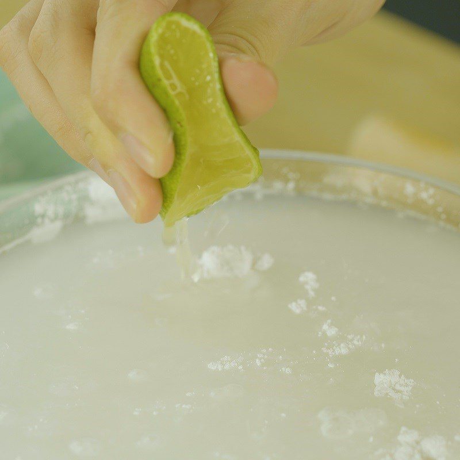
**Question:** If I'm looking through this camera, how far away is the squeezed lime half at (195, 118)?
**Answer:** ~25.8cm

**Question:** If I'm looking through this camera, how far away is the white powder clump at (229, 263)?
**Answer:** ~31.0cm

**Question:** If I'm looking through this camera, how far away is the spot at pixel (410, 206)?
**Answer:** ~34.0cm

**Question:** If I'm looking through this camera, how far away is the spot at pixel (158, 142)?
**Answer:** ~25.3cm

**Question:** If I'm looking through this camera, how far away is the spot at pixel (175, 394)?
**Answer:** ~26.4cm

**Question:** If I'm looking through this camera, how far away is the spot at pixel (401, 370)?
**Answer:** ~27.1cm

